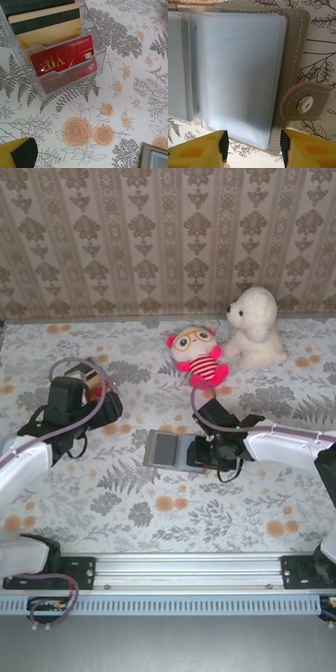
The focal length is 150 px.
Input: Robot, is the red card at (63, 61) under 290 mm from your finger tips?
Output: yep
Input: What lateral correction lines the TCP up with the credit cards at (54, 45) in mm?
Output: left 58
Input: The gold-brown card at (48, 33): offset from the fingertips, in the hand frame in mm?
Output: left 67, up 56, forward 124
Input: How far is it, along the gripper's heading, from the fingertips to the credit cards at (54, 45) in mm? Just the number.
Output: 113
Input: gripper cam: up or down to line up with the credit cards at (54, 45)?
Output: up
